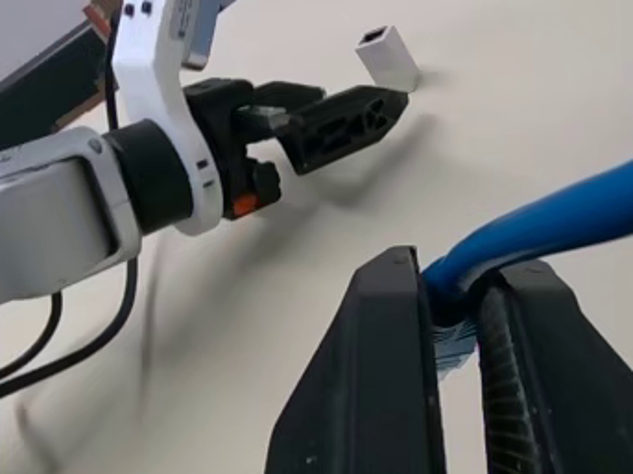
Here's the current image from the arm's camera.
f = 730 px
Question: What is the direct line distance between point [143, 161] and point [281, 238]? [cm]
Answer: 7.4 centimetres.

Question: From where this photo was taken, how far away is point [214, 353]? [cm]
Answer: 31.3 centimetres.

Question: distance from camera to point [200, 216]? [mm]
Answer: 326 millimetres.

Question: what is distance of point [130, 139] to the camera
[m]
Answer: 0.312 metres.

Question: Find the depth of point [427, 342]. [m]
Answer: 0.074 metres.

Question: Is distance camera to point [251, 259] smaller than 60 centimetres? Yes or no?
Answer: Yes.

